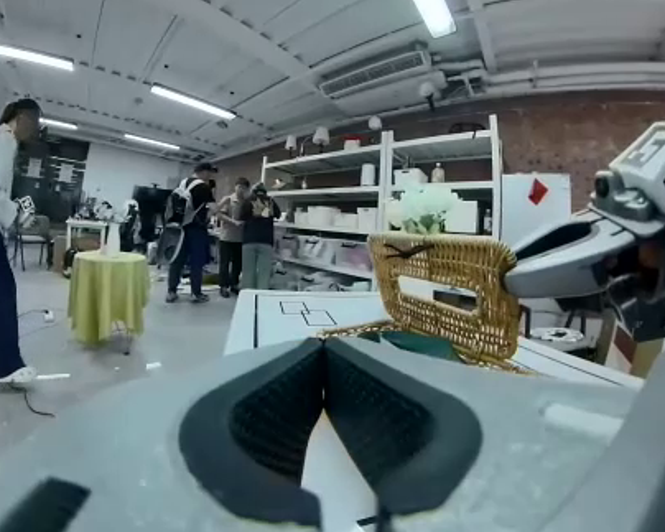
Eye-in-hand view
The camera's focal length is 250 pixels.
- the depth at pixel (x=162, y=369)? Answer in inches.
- 58.9 in
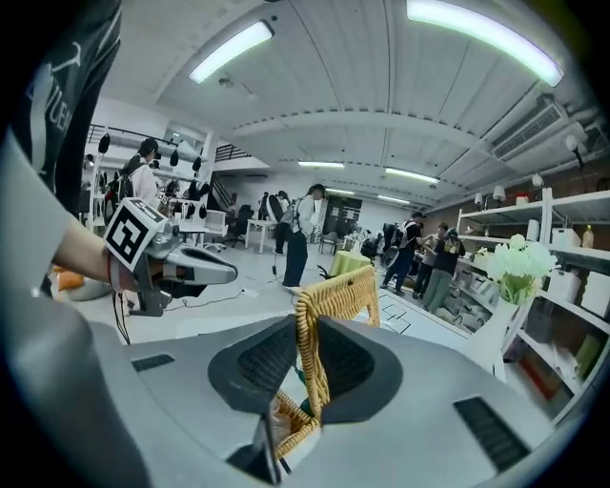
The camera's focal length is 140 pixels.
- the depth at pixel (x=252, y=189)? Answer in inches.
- 202.7 in
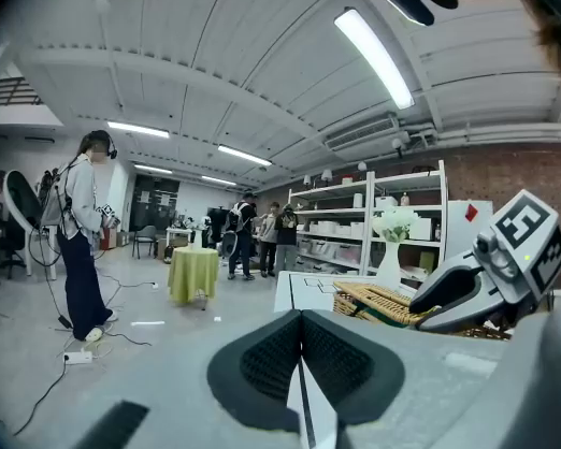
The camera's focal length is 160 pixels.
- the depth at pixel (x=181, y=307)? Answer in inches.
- 67.6 in
